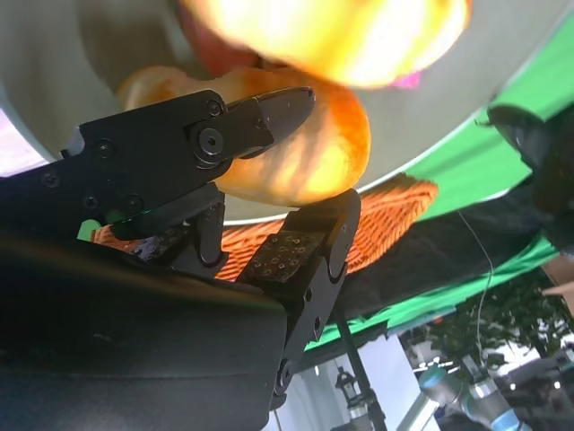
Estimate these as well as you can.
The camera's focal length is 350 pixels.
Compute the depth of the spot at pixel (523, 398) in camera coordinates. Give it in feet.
roughly 13.9 feet
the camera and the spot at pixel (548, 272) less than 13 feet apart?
yes
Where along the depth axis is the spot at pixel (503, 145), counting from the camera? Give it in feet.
roughly 1.5 feet
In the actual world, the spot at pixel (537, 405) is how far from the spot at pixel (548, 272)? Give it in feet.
roughly 11.0 feet
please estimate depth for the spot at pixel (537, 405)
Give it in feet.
roughly 13.8 feet
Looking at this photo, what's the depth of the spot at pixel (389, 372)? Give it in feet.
roughly 5.6 feet
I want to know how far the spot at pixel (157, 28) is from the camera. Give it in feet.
roughly 0.6 feet
